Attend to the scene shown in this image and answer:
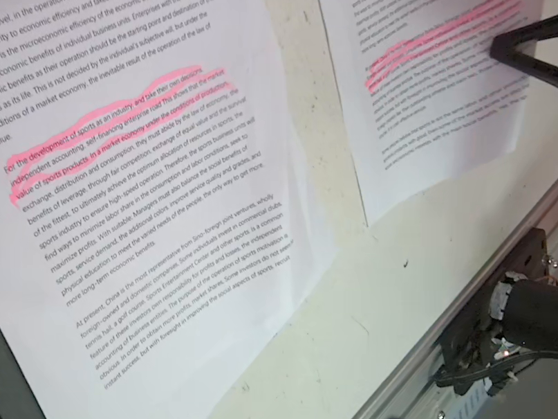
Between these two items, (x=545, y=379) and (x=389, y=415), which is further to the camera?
(x=545, y=379)

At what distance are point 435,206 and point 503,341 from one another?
17.3 centimetres

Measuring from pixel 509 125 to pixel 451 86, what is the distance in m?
0.118

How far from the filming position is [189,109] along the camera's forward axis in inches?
10.25

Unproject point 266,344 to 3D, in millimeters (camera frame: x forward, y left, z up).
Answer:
(332, 12, -86)

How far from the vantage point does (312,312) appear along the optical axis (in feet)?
1.203

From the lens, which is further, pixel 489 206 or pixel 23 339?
pixel 489 206

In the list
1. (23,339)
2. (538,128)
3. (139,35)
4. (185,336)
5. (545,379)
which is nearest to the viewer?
(23,339)

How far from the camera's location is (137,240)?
0.806 ft

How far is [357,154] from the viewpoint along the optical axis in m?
0.379

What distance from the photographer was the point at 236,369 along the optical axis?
12.33 inches

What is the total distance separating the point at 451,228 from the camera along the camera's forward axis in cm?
49.4

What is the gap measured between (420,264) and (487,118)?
151 mm

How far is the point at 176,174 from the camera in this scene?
0.259m

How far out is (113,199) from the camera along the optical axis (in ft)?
0.756

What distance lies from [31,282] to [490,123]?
1.499 ft

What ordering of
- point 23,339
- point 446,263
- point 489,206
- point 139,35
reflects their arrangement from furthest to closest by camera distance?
point 489,206 > point 446,263 > point 139,35 > point 23,339

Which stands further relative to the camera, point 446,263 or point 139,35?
point 446,263

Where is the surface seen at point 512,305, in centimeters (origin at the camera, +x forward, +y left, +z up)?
(53.6, -20.9, -8.5)

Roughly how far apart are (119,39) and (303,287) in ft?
0.673

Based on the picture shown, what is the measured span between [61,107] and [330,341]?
0.268m

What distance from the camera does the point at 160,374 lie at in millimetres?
266

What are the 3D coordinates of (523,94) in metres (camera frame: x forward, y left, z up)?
(0.564, -0.233, 0.111)
